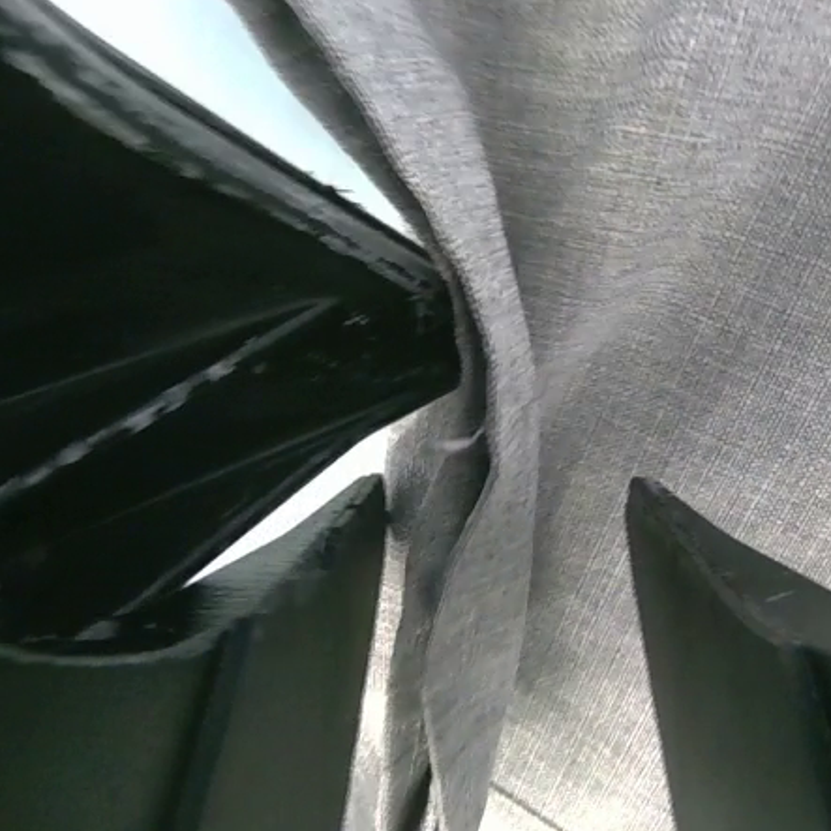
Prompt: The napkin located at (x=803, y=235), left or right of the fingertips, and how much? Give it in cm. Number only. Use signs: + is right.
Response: 5.9

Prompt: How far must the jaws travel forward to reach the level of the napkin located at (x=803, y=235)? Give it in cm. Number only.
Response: 3.4

